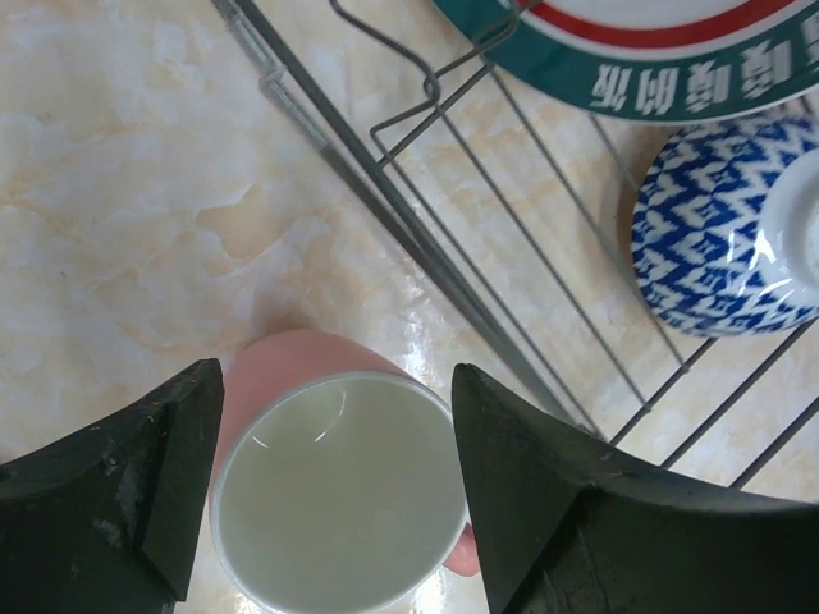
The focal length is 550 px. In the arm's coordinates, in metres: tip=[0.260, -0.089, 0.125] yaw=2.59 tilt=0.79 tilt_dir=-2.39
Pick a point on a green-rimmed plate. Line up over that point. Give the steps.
Green-rimmed plate: pixel (649, 60)
Where the gripper would land: (318, 365)
Gap right in the picture ≈ 0.131 m
Gap up in the picture ≈ 0.104 m
Picture right, in the arm's axes = (cos(yaw), sin(yaw)) = (cos(2.59), sin(2.59)) = (-0.852, 0.524)
Picture up, in the arm's axes = (-sin(yaw), cos(yaw)) = (-0.524, -0.852)
Move = gap right × picture right + gap up × picture up = 0.131 × (-0.852, 0.524) + 0.104 × (-0.524, -0.852) = (-0.166, -0.020) m
Target = tip + move = (0.260, -0.089) + (-0.166, -0.020) = (0.094, -0.109) m
Length of the move = √((-0.166)² + (-0.020)²) = 0.167 m
Lined up to begin with (within 0.02 m)? 0.167 ≥ 0.02, so no
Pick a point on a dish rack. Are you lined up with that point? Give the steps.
Dish rack: pixel (362, 159)
Where the gripper would land: (318, 365)
Gap right in the picture ≈ 0.042 m
Gap up in the picture ≈ 0.074 m
Picture right, in the arm's axes = (cos(yaw), sin(yaw)) = (cos(2.59), sin(2.59)) = (-0.852, 0.524)
Picture up, in the arm's axes = (-sin(yaw), cos(yaw)) = (-0.524, -0.852)
Move = gap right × picture right + gap up × picture up = 0.042 × (-0.852, 0.524) + 0.074 × (-0.524, -0.852) = (-0.075, -0.041) m
Target = tip + move = (0.260, -0.089) + (-0.075, -0.041) = (0.185, -0.130) m
Length of the move = √((-0.075)² + (-0.041)²) = 0.085 m
Lined up (within 0.02 m)? 0.085 ≥ 0.02, so no
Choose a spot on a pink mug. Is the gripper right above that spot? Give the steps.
Pink mug: pixel (337, 479)
Where the gripper would land: (318, 365)
Gap right in the picture ≈ 0.021 m
Gap up in the picture ≈ -0.060 m
Picture right, in the arm's axes = (cos(yaw), sin(yaw)) = (cos(2.59), sin(2.59)) = (-0.852, 0.524)
Picture up, in the arm's axes = (-sin(yaw), cos(yaw)) = (-0.524, -0.852)
Move = gap right × picture right + gap up × picture up = 0.021 × (-0.852, 0.524) + (-0.060) × (-0.524, -0.852) = (0.014, 0.062) m
Target = tip + move = (0.260, -0.089) + (0.014, 0.062) = (0.274, -0.027) m
Length of the move = √(0.014² + 0.062²) = 0.064 m
Lined up (within 0.02 m)? 0.064 ≥ 0.02, so no
